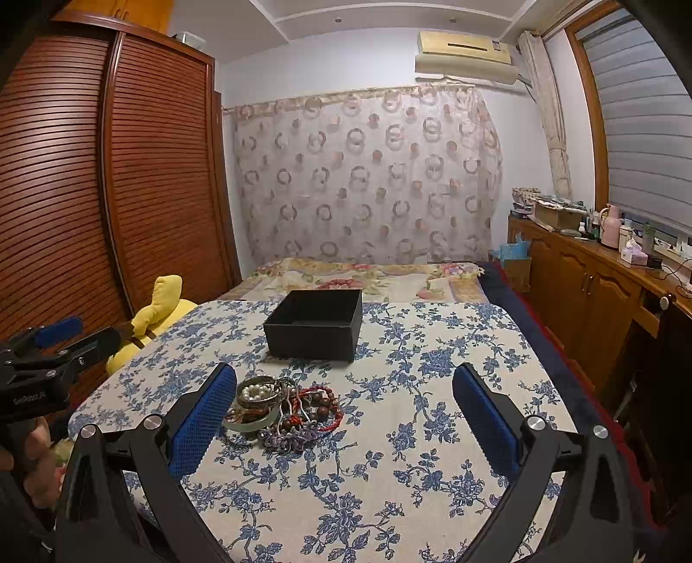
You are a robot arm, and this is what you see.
* **estimated 3D distance, the surface at (552, 307) to the surface at (193, 247):** 2115 mm
* **estimated 3D distance, the surface at (254, 266) to the surface at (433, 255):** 1678 mm
* **estimated 3D distance, the surface at (394, 333) to the surface at (460, 434):** 217 mm
* **deeper of the surface at (433, 255) and the surface at (193, 247):** the surface at (433, 255)
* **more distant of the surface at (254, 266) / the surface at (394, 333):** the surface at (254, 266)
* **depth at the surface at (486, 291):** 1155 mm
* **camera-to-surface at (460, 434) distance:** 228 mm
